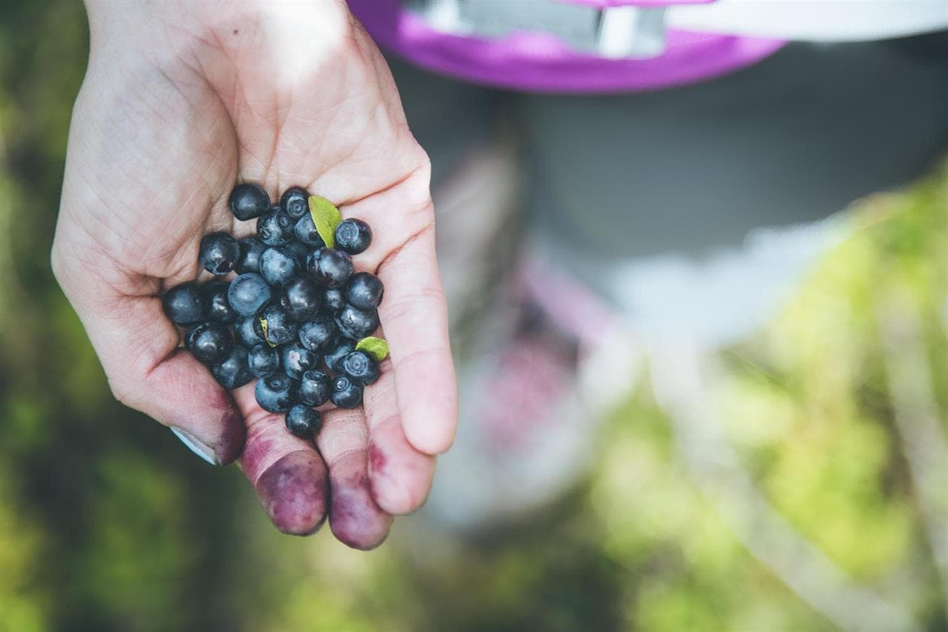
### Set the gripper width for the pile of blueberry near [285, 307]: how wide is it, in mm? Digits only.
50

